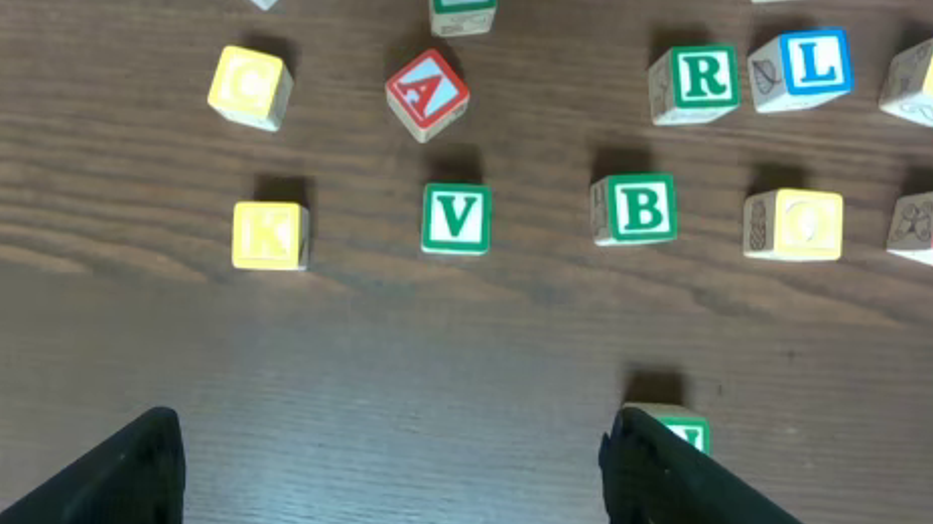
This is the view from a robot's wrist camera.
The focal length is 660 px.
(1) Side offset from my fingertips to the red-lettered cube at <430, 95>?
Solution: Right: 2.0 cm
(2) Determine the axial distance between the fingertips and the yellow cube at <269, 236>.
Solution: Approx. 19.4 cm
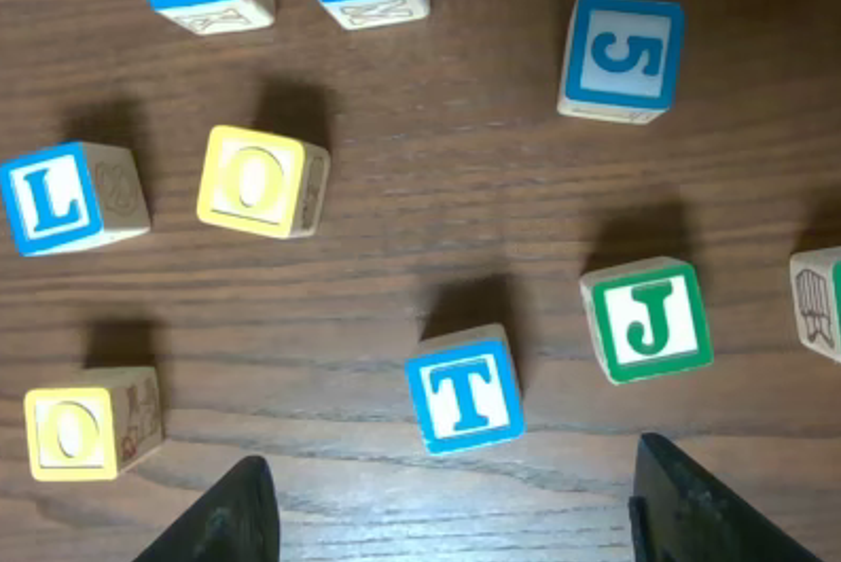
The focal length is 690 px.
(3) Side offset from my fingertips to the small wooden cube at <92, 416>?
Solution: Left: 10.9 cm
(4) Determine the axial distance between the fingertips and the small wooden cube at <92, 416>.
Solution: Approx. 10.3 cm
